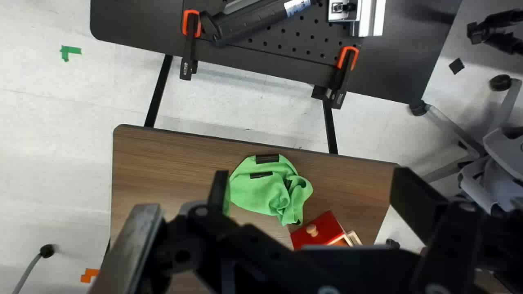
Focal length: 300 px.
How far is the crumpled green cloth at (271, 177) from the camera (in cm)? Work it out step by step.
True size ≈ 13.6 cm
Opposite edges: (264, 214), (276, 153)
Size in pixels = √((276 − 264)² + (214 − 153)²) = 62 px
Depth = focal length × true size / size in pixels = 300 × 13.6 / 62 = 65.8 cm
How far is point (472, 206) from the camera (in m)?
0.12
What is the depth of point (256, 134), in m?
1.40
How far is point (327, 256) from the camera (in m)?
0.09
